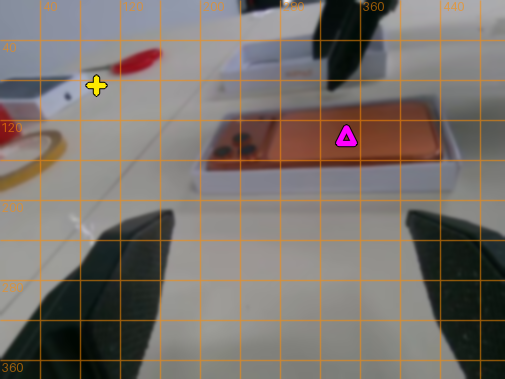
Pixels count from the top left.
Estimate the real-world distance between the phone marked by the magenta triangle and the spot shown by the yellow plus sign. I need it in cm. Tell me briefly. 45.7 cm
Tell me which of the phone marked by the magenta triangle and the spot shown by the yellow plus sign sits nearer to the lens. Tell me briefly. the phone marked by the magenta triangle
